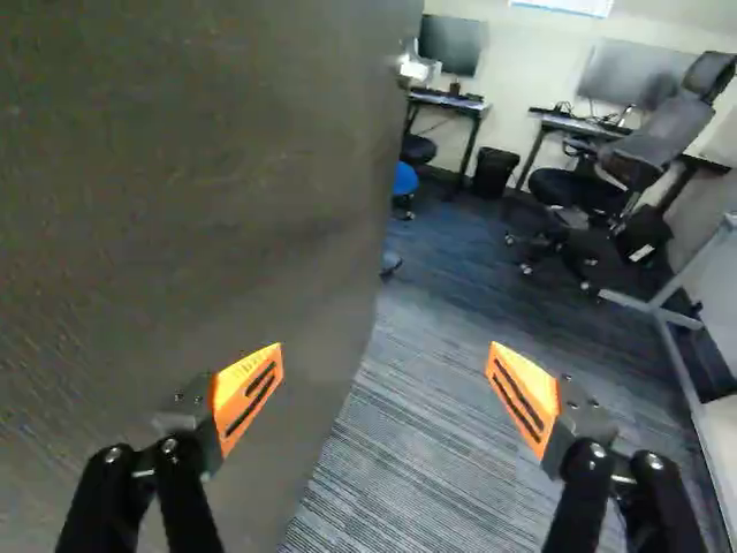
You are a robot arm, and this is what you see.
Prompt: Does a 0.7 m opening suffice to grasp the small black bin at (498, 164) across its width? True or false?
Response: True.

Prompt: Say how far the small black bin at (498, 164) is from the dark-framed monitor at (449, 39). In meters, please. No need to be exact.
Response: 1.1

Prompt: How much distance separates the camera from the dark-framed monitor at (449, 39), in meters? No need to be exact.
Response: 2.2

